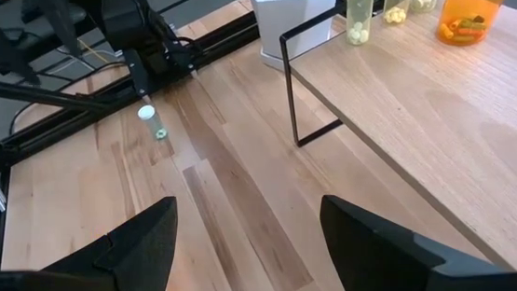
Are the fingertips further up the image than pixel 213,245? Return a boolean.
True.
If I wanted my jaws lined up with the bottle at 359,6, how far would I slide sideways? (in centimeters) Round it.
Approximately 11 cm right.
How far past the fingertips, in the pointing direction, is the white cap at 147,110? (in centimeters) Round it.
About 38 cm along the axis.
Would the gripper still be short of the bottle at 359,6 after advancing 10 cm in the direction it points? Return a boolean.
true
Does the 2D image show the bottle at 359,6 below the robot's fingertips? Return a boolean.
False.
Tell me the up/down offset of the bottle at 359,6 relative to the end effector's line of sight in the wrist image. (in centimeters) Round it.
Moving 9 cm up aligns it.
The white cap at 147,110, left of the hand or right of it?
Left for the white cap at 147,110.
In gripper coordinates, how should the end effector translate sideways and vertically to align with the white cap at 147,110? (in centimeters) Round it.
It's 13 cm left and 5 cm down in the gripper's frame.
